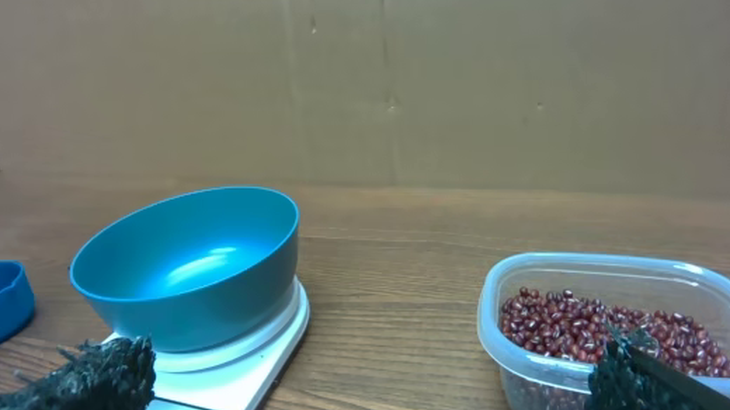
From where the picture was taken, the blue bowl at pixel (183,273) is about forty-one centimetres away.
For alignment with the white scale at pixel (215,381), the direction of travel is left.
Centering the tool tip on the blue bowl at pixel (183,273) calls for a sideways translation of eighteen centimetres to the left.
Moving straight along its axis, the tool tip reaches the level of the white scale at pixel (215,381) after sixteen centimetres.
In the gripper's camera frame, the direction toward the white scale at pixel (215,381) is down.
